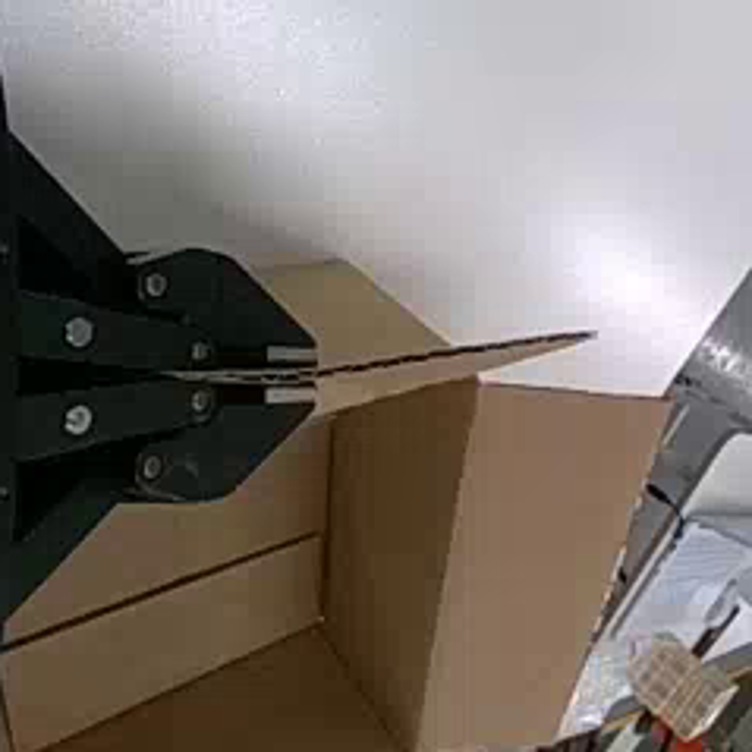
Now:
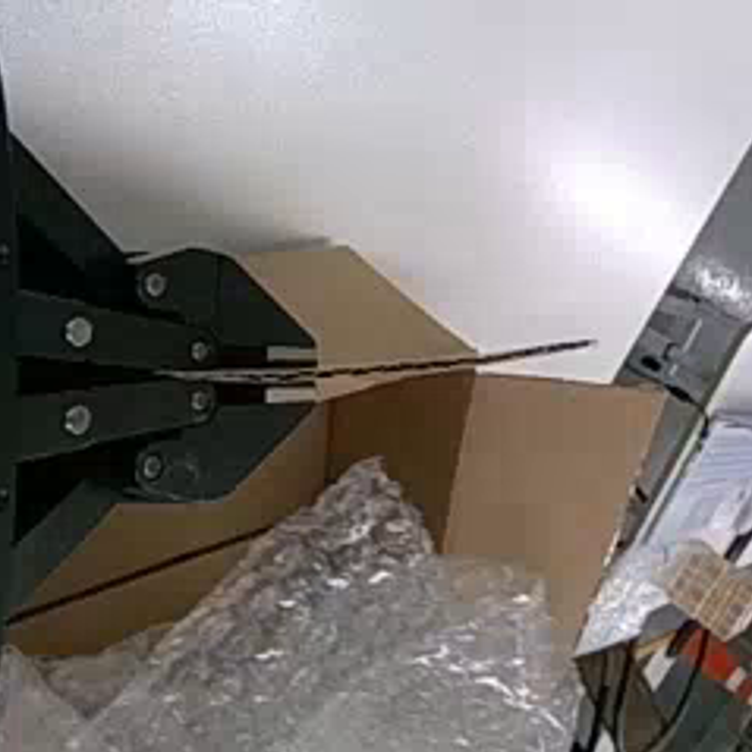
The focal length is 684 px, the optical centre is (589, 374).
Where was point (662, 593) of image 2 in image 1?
[627, 685]
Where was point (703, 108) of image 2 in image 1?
[683, 269]
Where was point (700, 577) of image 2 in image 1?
[665, 673]
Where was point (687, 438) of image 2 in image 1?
[661, 539]
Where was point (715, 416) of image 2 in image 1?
[690, 518]
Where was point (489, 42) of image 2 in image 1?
[484, 228]
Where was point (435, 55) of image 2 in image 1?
[434, 241]
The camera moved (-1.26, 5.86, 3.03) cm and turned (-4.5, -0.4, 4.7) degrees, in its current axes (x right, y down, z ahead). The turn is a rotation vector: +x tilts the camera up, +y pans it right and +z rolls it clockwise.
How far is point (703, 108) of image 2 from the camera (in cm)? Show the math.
In image 1: (683, 269)
Lens distortion: small
With the camera's turn undone = (683, 269) rotated by (4.5, 0.4, -4.7) degrees = (678, 205)
Parallax in y = 205 - 108 = 97 px
Pixels from centre = 205 - 374 = -169 px
Depth = (focal length * move down - pixels from centre * move ahead) / parallax = (684 * 5.86 - (-169) * 3.03) / 97 = (4008.24 - (-512.07)) / 97 = 4520.31 / 97 = 46.6 cm
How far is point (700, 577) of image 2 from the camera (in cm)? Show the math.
In image 1: (665, 673)
Lens distortion: small
With the camera's turn undone = (665, 673) rotated by (4.5, 0.4, -4.7) degrees = (689, 604)
Parallax in y = 604 - 577 = 27 px
Pixels from centre = 604 - 374 = 230 px
Depth = (focal length * move down - pixels from centre * move ahead) / parallax = (684 * 5.86 - 230 * 3.03) / 27 = (4008.24 - 696.9) / 27 = 3311.34 / 27 = 122.6 cm
